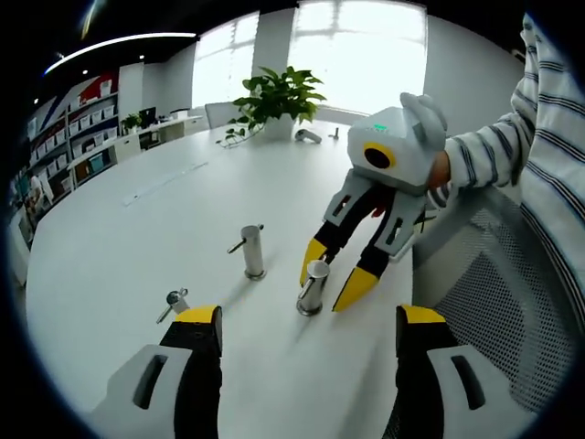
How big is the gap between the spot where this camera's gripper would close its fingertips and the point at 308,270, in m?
0.043

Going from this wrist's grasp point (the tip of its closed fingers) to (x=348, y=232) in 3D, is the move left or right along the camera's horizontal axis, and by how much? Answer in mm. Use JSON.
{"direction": "right", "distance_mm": 40}

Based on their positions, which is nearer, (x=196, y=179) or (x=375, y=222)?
(x=375, y=222)

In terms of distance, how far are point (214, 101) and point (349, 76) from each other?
8.240ft

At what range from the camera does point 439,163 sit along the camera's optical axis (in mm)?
160

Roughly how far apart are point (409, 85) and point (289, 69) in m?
1.798

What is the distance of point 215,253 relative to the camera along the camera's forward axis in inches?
9.36

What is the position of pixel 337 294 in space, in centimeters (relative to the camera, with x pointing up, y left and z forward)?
(-8.0, -3.7, 20.8)

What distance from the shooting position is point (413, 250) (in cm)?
29.6

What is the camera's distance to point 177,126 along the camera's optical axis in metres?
2.349

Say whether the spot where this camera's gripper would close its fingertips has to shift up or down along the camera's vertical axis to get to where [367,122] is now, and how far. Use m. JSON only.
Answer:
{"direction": "up", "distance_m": 0.136}

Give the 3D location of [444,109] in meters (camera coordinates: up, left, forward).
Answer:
(1.304, -1.587, 1.478)

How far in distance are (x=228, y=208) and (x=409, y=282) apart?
31.3 centimetres

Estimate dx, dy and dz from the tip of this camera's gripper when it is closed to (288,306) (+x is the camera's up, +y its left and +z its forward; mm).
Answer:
(-29, 21, 74)

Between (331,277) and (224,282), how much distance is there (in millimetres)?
128

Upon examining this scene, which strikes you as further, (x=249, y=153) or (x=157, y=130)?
(x=157, y=130)

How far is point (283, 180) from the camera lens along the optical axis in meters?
0.443

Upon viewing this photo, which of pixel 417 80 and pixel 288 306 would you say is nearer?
pixel 288 306

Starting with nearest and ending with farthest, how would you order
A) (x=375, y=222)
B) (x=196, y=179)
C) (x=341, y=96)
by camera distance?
1. (x=375, y=222)
2. (x=196, y=179)
3. (x=341, y=96)

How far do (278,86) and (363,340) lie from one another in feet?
2.992

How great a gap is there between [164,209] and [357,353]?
393 millimetres

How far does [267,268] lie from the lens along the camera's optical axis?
230 millimetres

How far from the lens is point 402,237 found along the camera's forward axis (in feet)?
0.492

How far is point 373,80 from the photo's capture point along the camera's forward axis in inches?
67.17

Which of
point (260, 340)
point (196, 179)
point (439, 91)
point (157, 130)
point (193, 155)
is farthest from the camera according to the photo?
point (157, 130)

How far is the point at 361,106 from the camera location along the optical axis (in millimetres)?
1949

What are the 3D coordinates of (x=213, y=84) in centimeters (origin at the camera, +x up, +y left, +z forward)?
(260.8, 171.9, 262.0)
